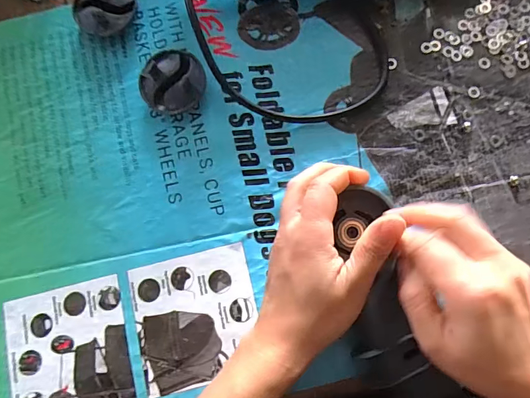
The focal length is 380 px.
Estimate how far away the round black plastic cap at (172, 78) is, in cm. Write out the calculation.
Edges: (138, 82), (206, 82)
Real size ~ 5.9 cm
Apparent size = 206 - 138 = 68 px
Distance = focal length * real size / apparent size = 380 * 5.9 / 68 = 33.0 cm
